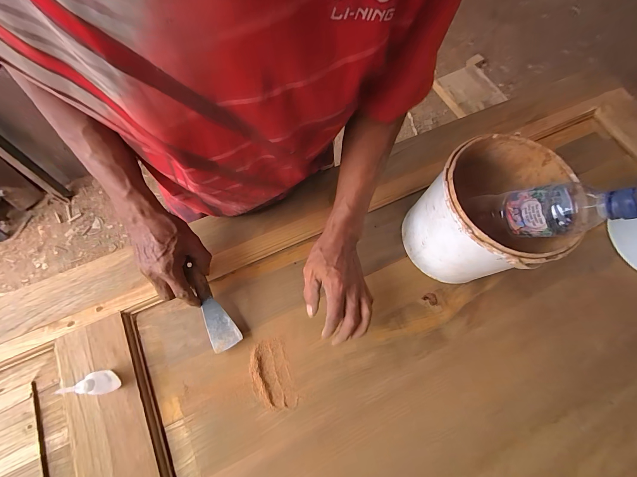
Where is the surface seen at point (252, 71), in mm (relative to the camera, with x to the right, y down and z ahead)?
(-50, -126, 204)

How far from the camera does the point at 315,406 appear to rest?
0.422m

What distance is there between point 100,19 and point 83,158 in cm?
25.8

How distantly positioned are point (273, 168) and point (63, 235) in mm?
1513

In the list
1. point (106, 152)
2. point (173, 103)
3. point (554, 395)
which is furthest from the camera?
point (554, 395)

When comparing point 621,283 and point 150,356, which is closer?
point 150,356

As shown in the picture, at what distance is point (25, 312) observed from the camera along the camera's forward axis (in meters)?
0.436

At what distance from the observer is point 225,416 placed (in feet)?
1.345

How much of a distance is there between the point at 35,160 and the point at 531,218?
5.862 feet

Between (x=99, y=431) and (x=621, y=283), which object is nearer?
(x=99, y=431)

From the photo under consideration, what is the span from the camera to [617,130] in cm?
59.1

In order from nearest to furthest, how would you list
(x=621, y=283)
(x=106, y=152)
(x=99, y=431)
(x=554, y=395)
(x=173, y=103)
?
(x=173, y=103)
(x=106, y=152)
(x=99, y=431)
(x=554, y=395)
(x=621, y=283)

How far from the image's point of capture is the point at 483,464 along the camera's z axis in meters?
0.412

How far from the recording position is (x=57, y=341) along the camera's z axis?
430 millimetres

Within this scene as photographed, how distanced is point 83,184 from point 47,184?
126 millimetres

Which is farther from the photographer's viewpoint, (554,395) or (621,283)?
(621,283)

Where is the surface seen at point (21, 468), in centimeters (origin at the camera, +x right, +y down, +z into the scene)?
(-40.8, 31.6, 37.3)

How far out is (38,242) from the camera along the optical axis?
1280 millimetres

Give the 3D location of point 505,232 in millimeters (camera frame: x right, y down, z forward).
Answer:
(254, -8, 370)

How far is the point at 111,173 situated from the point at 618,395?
0.820m

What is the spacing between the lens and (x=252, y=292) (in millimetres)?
469

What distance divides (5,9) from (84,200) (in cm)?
152.8

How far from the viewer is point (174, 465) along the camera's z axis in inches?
15.45
